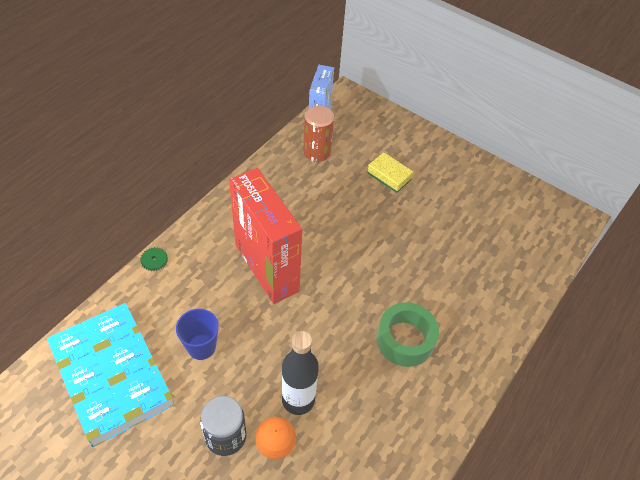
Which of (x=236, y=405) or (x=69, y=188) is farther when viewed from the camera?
(x=69, y=188)

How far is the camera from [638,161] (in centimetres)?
131.5

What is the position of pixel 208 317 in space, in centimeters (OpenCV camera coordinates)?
(-20.4, 14.2, 117.2)

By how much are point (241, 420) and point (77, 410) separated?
0.29 metres

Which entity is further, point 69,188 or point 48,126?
point 48,126

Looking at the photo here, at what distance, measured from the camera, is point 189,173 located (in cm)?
250.2

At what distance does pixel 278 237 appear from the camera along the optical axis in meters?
1.10

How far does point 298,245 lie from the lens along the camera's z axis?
115.2 centimetres

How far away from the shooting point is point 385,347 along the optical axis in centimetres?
118.9

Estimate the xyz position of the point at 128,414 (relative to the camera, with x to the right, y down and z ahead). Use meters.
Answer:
(-0.326, 0.297, 1.091)

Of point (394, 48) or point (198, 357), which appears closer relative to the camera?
point (198, 357)

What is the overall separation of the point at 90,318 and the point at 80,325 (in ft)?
0.07

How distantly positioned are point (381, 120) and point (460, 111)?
0.639 feet

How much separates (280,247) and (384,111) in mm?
636

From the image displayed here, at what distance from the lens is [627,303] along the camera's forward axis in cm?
225.0

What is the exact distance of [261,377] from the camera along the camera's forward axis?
1.18 metres

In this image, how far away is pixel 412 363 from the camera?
119.3cm
